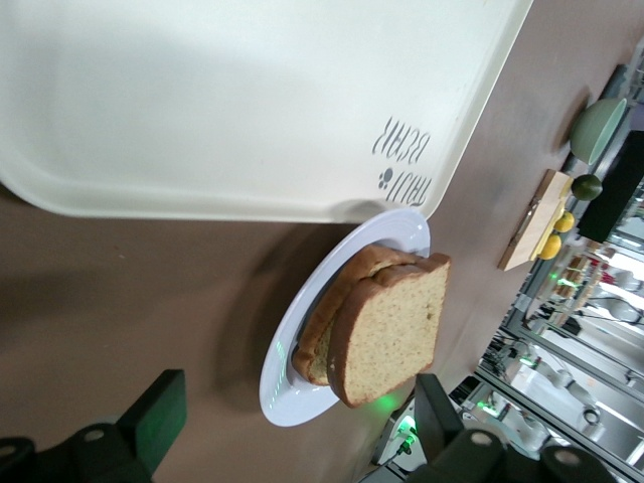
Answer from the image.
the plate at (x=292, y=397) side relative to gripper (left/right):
Left
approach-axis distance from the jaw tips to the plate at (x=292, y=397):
6.4in
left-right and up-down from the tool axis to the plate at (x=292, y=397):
0.7in left, then 3.3in down
